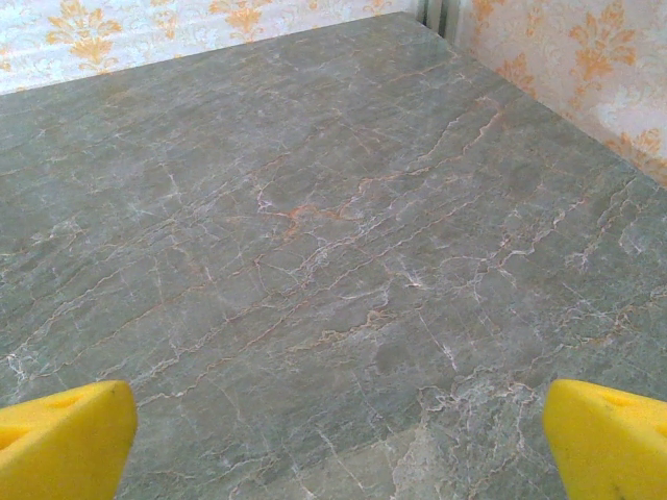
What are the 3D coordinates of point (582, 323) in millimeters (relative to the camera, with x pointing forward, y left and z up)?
(182, -110, -35)

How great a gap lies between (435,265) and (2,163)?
310mm

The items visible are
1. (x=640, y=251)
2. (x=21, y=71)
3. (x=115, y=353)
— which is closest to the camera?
(x=115, y=353)

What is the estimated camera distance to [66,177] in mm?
275

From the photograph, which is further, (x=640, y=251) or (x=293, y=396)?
(x=640, y=251)

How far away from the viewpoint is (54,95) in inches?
14.07

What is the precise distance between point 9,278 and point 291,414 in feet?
0.573

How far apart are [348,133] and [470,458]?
21.8 cm

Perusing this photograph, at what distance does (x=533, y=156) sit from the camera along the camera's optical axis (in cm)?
26.4

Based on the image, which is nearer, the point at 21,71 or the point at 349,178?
the point at 349,178

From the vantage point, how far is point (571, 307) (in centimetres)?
18.7

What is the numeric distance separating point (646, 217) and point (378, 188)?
149 millimetres

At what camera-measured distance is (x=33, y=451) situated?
2.59 inches

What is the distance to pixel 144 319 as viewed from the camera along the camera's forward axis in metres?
0.195

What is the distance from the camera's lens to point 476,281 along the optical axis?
0.656ft

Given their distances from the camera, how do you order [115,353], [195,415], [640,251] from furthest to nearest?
[640,251] → [115,353] → [195,415]

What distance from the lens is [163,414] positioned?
16.4 cm

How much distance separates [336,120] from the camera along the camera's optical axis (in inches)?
11.97

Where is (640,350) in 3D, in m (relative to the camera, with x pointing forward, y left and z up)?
(0.171, -0.129, -0.044)

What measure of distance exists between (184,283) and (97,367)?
2.10 inches

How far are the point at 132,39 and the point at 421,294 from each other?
1.188 ft

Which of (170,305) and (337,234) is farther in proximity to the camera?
(337,234)

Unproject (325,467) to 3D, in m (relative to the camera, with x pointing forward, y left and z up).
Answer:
(0.148, 0.004, -0.081)
